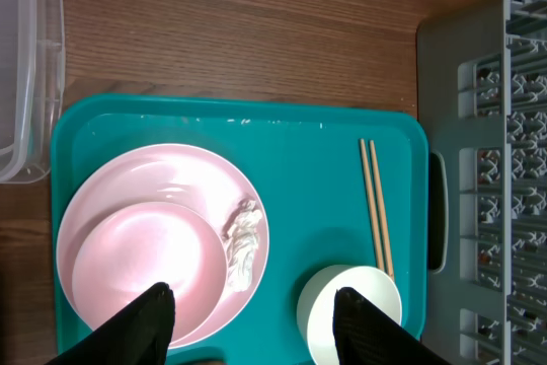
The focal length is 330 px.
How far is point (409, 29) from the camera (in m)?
0.412
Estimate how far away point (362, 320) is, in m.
0.073
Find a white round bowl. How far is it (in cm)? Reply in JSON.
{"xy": [363, 278], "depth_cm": 34.2}
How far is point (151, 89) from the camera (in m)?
0.304
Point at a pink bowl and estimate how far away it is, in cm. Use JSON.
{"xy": [154, 243], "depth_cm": 30.2}
